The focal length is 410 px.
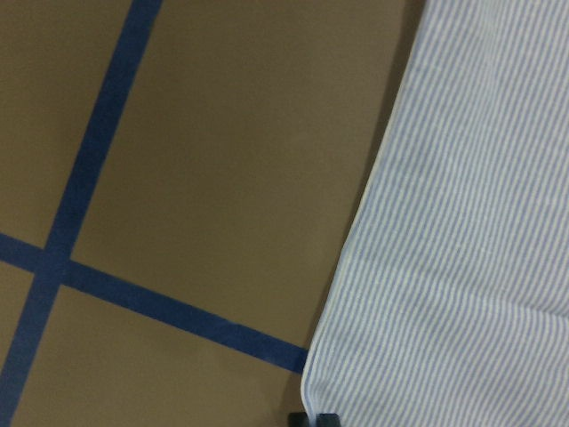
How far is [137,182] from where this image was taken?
14.6 cm

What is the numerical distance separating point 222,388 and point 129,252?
60 millimetres

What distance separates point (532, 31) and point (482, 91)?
0.086ft

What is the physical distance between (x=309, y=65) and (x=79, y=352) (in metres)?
0.132

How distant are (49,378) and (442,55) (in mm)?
181

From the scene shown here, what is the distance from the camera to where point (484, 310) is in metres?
0.149

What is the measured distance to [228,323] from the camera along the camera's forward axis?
0.494ft

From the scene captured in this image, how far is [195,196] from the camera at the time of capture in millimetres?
147

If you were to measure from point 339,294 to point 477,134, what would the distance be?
0.075 meters

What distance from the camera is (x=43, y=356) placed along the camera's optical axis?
0.493 ft

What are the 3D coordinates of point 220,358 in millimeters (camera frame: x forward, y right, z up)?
(151, -24, -52)

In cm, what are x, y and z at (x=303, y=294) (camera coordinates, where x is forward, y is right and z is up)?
(15.0, 0.7, -2.8)

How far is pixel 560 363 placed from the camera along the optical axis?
5.93 inches

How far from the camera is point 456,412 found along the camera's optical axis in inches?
6.00

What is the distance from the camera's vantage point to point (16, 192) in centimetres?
14.6

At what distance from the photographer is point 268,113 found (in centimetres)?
14.5

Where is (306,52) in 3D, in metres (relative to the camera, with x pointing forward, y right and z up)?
(0.143, 0.007, 0.056)

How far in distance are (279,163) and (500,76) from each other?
83 millimetres
